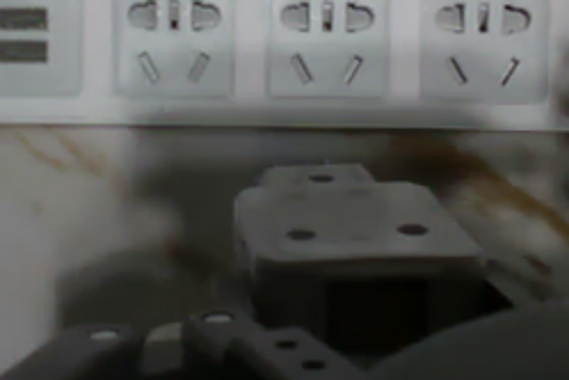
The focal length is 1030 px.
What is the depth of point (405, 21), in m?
0.276
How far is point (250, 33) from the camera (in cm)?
27.7
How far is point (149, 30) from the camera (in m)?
0.277
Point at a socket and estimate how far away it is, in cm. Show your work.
Position in the image: (487, 14)
Edge pixels: (421, 42), (547, 42)
Size in pixels = 547 - 421 = 126 px
Real size: about 3.3 cm
Distance = focal length * real size / size in pixels = 1030 * 3.3 / 126 = 27.0 cm
